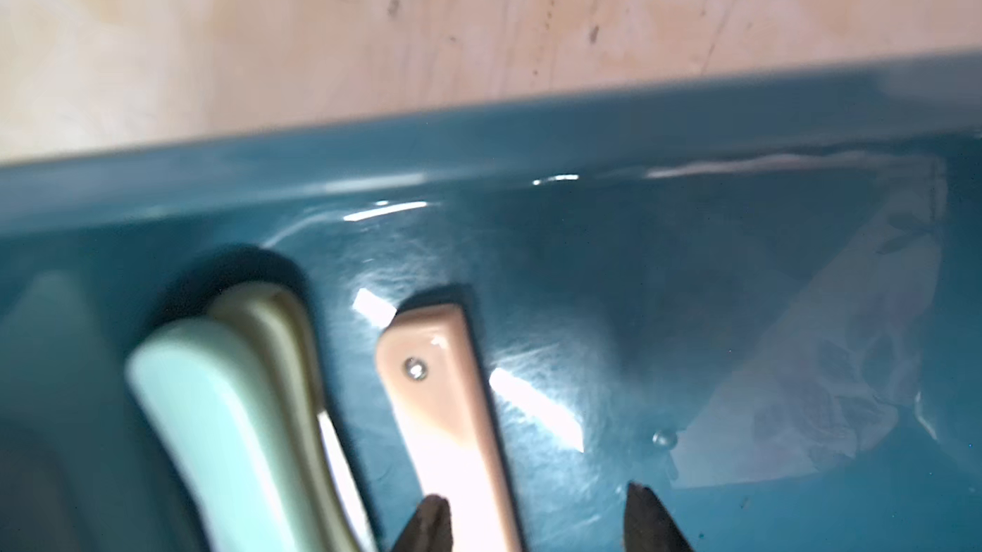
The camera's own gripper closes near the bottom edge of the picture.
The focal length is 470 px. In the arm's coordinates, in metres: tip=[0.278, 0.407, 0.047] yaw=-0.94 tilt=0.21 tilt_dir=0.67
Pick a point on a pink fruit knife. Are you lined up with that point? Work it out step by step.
Pink fruit knife: pixel (461, 464)
Where the gripper would land: (544, 437)
Error right in the image ≈ -0.020 m
Error up in the image ≈ 0.002 m
Image right, in the arm's axes = (cos(yaw), sin(yaw)) = (cos(-0.94), sin(-0.94)) = (0.590, -0.808)
Image up, in the arm's axes = (-sin(yaw), cos(yaw)) = (0.808, 0.590)
Move = error right × image right + error up × image up = -0.020 × (0.590, -0.808) + 0.002 × (0.808, 0.590) = (-0.010, 0.017) m
New position = tip + move = (0.278, 0.407) + (-0.010, 0.017) = (0.268, 0.424) m
Length of the move = √((-0.010)² + 0.017²) = 0.01972 m
Lined up (within 0.02 m)? 0.01972 < 0.02, so yes
